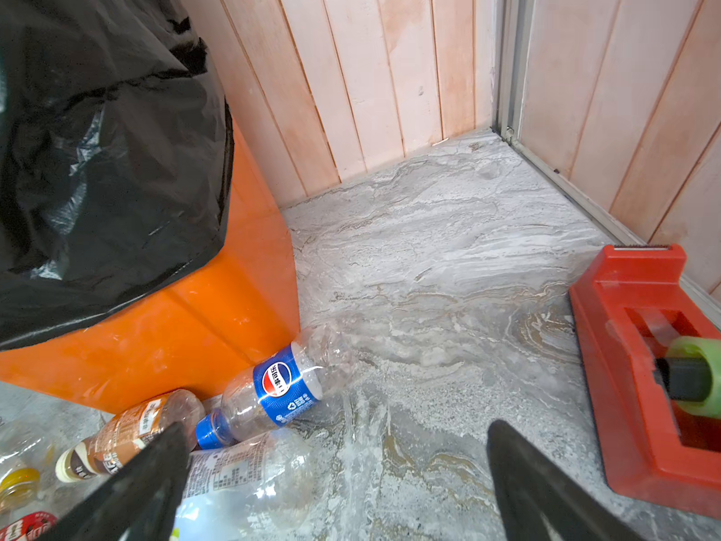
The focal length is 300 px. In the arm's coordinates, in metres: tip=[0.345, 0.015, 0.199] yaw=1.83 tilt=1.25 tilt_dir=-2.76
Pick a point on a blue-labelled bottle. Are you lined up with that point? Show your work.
Blue-labelled bottle: pixel (285, 383)
Where the gripper would land if it went straight down: (418, 512)
Error right in the picture ≈ -0.089 m
Error up in the picture ≈ 0.081 m
Picture right, in the arm's axes = (cos(yaw), sin(yaw)) = (cos(1.83), sin(1.83)) = (-0.256, 0.967)
Picture up, in the arm's axes = (-sin(yaw), cos(yaw)) = (-0.967, -0.256)
Move = error right · picture right + error up · picture up = -0.089 · (-0.256, 0.967) + 0.081 · (-0.967, -0.256) = (-0.056, -0.107) m
Goal = tip + move = (0.345, 0.015) + (-0.056, -0.107) = (0.289, -0.092) m
Length of the move = √((-0.056)² + (-0.107)²) = 0.121 m
Lined up (within 0.02 m)? 0.121 ≥ 0.02, so no
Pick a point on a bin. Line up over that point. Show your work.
Bin: pixel (206, 328)
Where the gripper would land if it went straight down: (418, 512)
Error right in the picture ≈ -0.138 m
Error up in the picture ≈ 0.109 m
Picture right, in the arm's axes = (cos(yaw), sin(yaw)) = (cos(1.83), sin(1.83)) = (-0.256, 0.967)
Picture up, in the arm's axes = (-sin(yaw), cos(yaw)) = (-0.967, -0.256)
Move = error right · picture right + error up · picture up = -0.138 · (-0.256, 0.967) + 0.109 · (-0.967, -0.256) = (-0.070, -0.161) m
Goal = tip + move = (0.345, 0.015) + (-0.070, -0.161) = (0.275, -0.146) m
Length of the move = √((-0.070)² + (-0.161)²) = 0.176 m
Lined up before moving (within 0.02 m)? 0.176 ≥ 0.02, so no
